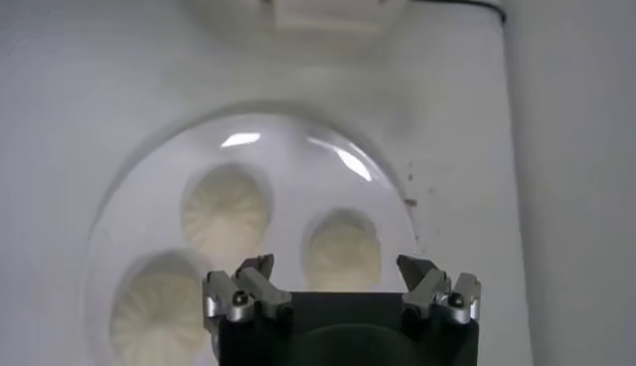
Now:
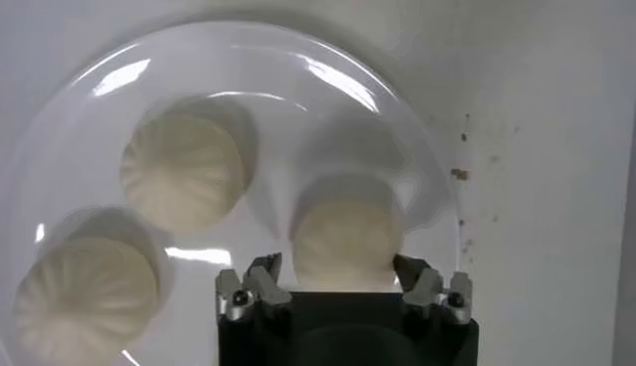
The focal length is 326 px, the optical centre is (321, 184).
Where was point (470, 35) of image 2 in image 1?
[407, 108]
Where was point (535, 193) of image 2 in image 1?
[463, 212]
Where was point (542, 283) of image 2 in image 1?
[477, 277]
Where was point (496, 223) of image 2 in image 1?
[439, 235]
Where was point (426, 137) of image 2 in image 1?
[385, 179]
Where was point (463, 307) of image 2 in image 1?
on the gripper
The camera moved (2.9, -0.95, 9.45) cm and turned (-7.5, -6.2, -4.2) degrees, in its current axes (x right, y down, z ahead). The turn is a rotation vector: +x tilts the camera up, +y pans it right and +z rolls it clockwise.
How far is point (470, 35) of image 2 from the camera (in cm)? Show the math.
In image 1: (407, 108)
Lens distortion: small
Corrected for the turn = (407, 108) rotated by (7.5, 6.2, 4.2) degrees = (458, 66)
Shift in y = 66 - 35 = 31 px
Pixels from centre = 66 - 184 = -118 px
Depth = (focal length × move down - pixels from centre × move ahead) / shift = (326 × (-0.95) - (-118) × 9.45) / 31 = (-309.7 - (-1115.1)) / 31 = 805.4 / 31 = 26.0 cm
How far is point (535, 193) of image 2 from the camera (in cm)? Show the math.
In image 1: (463, 212)
Lens distortion: small
Corrected for the turn = (463, 212) rotated by (7.5, 6.2, 4.2) degrees = (505, 182)
Shift in x = 505 - 535 = -30 px
Pixels from centre = 505 - 321 = 184 px
Depth = (focal length × move right - pixels from centre × move ahead) / shift = (326 × 2.9 - 184 × 9.45) / (-30) = (945.4 - 1738.8) / (-30) = -793.4 / (-30) = 26.4 cm
